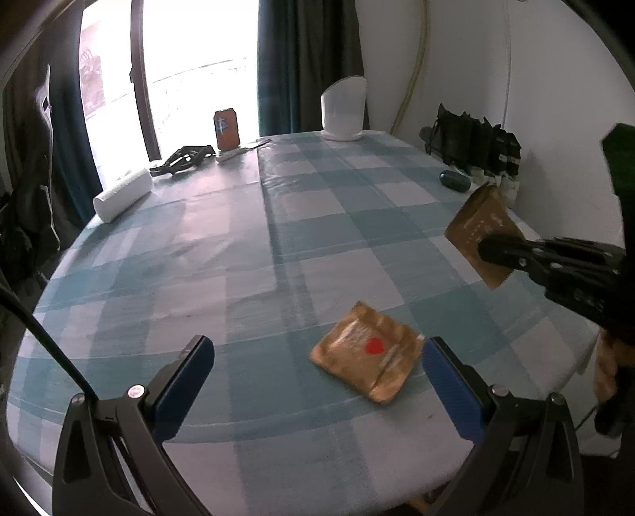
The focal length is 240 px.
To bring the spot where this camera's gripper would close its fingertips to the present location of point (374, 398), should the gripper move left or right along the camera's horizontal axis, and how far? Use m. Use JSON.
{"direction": "right", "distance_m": 0.034}

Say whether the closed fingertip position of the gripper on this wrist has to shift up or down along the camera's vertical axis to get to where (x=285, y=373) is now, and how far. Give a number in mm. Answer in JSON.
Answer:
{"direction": "down", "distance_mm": 32}

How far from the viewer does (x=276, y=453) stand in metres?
0.108

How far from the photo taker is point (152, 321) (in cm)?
17.5

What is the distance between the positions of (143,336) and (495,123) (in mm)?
1410

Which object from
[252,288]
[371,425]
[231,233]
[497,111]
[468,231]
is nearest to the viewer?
[371,425]

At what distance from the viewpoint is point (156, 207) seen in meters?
0.335

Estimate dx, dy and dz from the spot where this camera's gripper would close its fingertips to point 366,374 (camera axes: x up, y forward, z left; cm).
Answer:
(-3.0, 1.0, -3.1)

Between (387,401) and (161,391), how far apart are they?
12.2cm

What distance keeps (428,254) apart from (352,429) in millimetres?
182

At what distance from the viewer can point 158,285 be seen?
20.7 cm

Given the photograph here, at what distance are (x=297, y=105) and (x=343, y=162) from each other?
36.41 inches

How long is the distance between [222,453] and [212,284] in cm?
14.4

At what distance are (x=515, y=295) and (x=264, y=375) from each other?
24.1 cm

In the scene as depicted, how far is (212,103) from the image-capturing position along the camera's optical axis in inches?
46.17

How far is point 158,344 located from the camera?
0.159m

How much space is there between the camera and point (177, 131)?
1.227 m

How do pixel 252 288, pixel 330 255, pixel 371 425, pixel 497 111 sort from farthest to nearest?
pixel 497 111 > pixel 330 255 > pixel 252 288 > pixel 371 425

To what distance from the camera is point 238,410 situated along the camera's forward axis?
12.8 cm

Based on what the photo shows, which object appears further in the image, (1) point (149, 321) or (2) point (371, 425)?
(1) point (149, 321)

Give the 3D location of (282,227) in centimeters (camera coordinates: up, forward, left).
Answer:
(4.8, 27.0, 3.8)

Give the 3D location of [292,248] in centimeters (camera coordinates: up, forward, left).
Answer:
(2.2, 24.2, 2.4)

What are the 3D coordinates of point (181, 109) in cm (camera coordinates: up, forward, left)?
(103.0, 113.6, 86.7)

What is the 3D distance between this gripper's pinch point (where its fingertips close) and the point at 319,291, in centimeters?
7.1

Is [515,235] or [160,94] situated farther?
[160,94]

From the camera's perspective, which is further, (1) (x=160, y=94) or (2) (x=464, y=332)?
(1) (x=160, y=94)

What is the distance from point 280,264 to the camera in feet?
0.737
